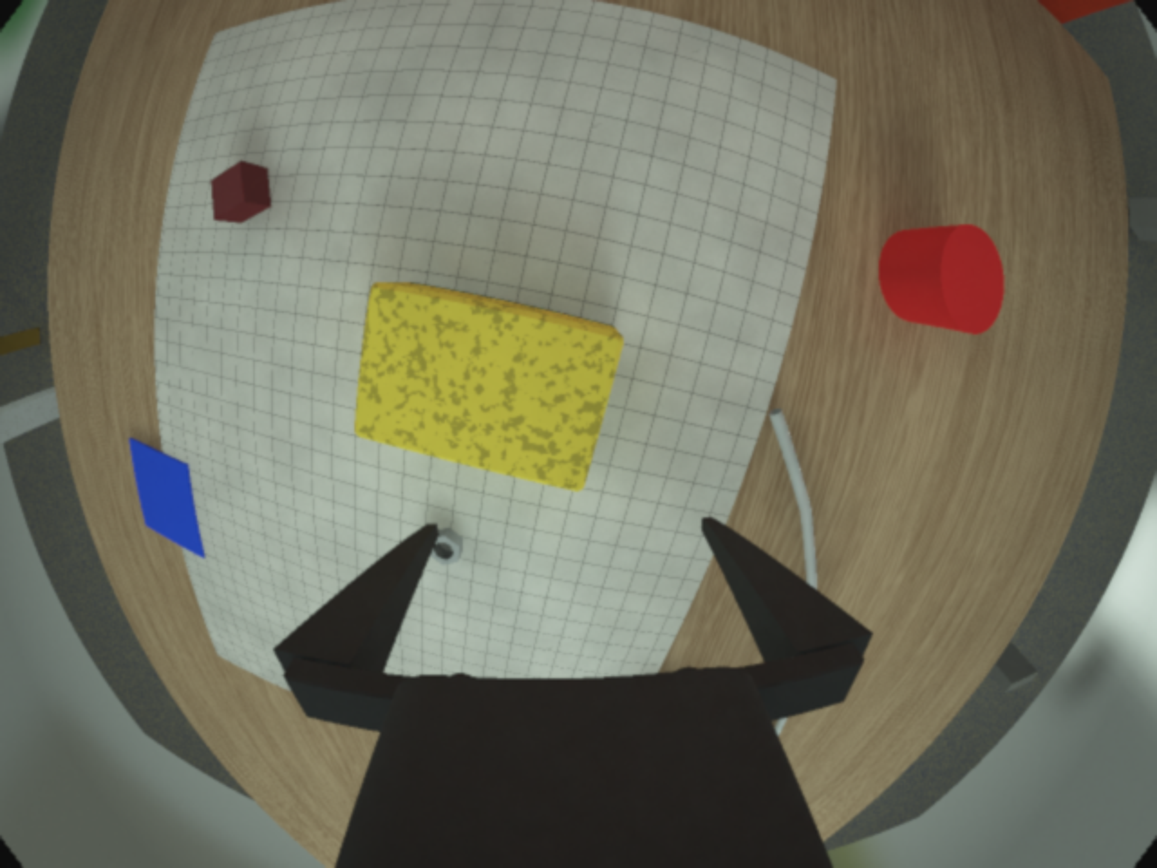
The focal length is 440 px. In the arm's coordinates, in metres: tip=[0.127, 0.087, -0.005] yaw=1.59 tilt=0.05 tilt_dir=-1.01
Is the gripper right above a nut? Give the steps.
Nut: pixel (443, 552)
Where the gripper would land: (572, 480)
Error right in the image ~ -0.069 m
Error up in the image ~ -0.058 m
Image right, in the arm's axes = (cos(yaw), sin(yaw)) = (cos(1.59), sin(1.59)) = (-0.019, 1.000)
Image up, in the arm's axes = (-sin(yaw), cos(yaw)) = (-1.000, -0.019)
Move = error right * image right + error up * image up = -0.069 * (-0.019, 1.000) + (-0.058) * (-1.000, -0.019) = (0.059, -0.068) m
New position = tip + move = (0.127, 0.087) + (0.059, -0.068) = (0.186, 0.019) m
Distance to move = sqrt(0.059**2 + (-0.068)**2) = 0.090 m
Lined up (within 0.02 m)? 0.090 >= 0.02, so no
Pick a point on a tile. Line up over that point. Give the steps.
Tile: pixel (167, 496)
Where the gripper would land: (572, 480)
Error right in the image ~ -0.293 m
Error up in the image ~ -0.038 m
Image right, in the arm's axes = (cos(yaw), sin(yaw)) = (cos(1.59), sin(1.59)) = (-0.019, 1.000)
Image up, in the arm's axes = (-sin(yaw), cos(yaw)) = (-1.000, -0.019)
Move = error right * image right + error up * image up = -0.293 * (-0.019, 1.000) + (-0.038) * (-1.000, -0.019) = (0.044, -0.292) m
New position = tip + move = (0.127, 0.087) + (0.044, -0.292) = (0.171, -0.205) m
Distance to move = sqrt(0.044**2 + (-0.292)**2) = 0.295 m
Already lined up (within 0.02 m)? 0.295 >= 0.02, so no
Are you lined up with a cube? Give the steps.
Cube: pixel (241, 192)
Where the gripper would land: (572, 480)
Error right in the image ~ -0.152 m
Error up in the image ~ 0.131 m
Image right, in the arm's axes = (cos(yaw), sin(yaw)) = (cos(1.59), sin(1.59)) = (-0.019, 1.000)
Image up, in the arm's axes = (-sin(yaw), cos(yaw)) = (-1.000, -0.019)
Move = error right * image right + error up * image up = -0.152 * (-0.019, 1.000) + 0.131 * (-1.000, -0.019) = (-0.128, -0.154) m
New position = tip + move = (0.127, 0.087) + (-0.128, -0.154) = (-0.001, -0.067) m
Distance to move = sqrt((-0.128)**2 + (-0.154)**2) = 0.200 m
Lined up (within 0.02 m)? 0.200 >= 0.02, so no
